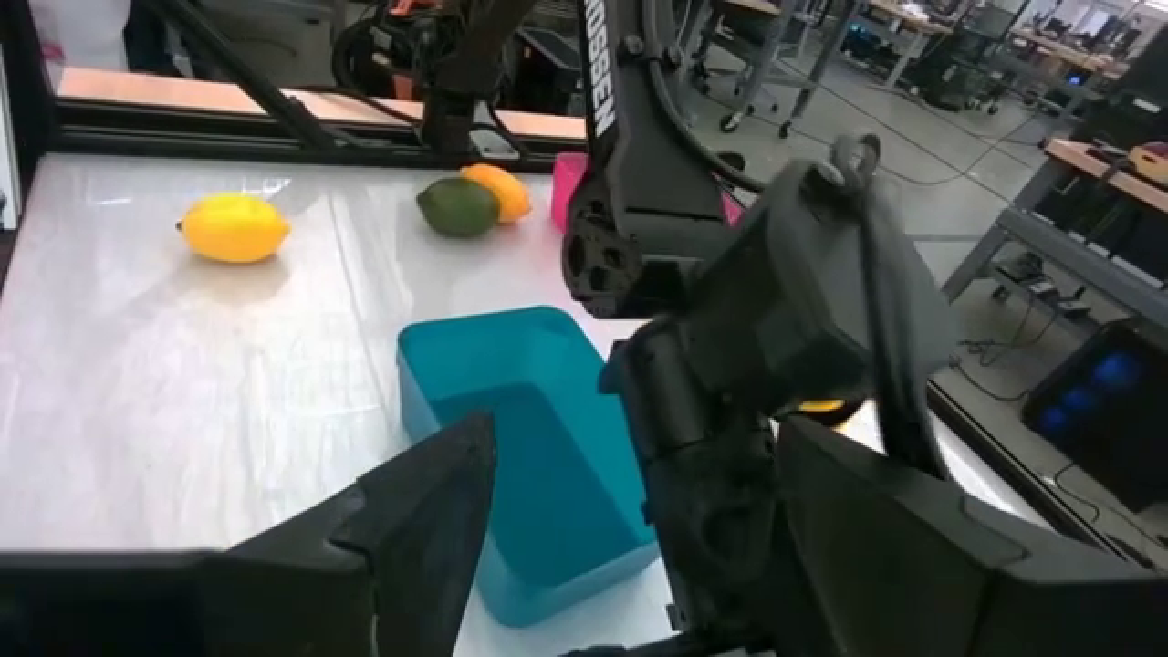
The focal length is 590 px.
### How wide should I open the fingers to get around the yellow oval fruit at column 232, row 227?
About 2.0 in.

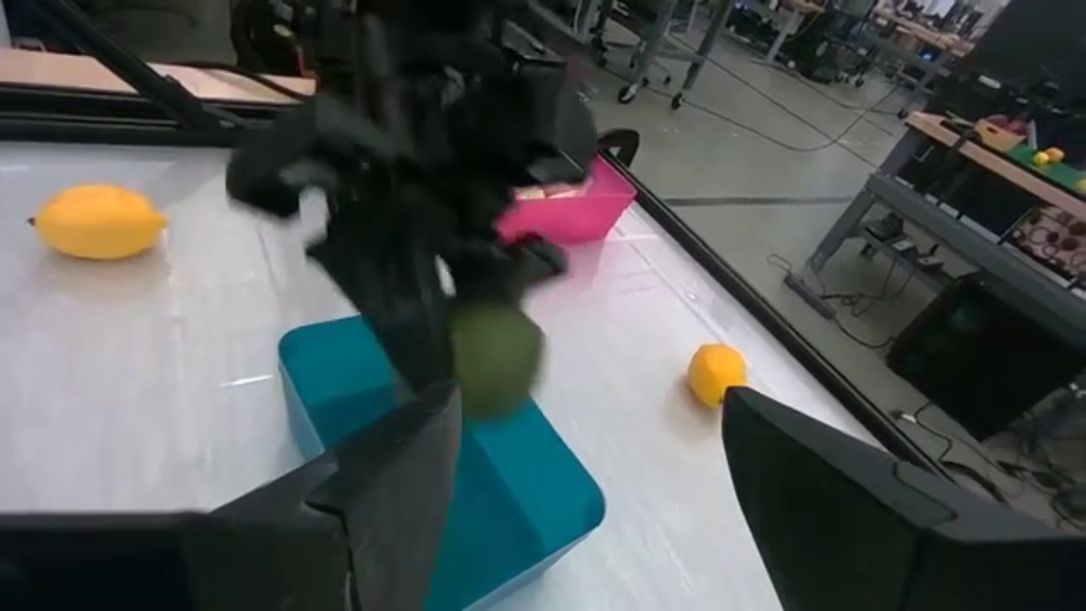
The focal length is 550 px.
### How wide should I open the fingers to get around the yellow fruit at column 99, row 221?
About 2.0 in.

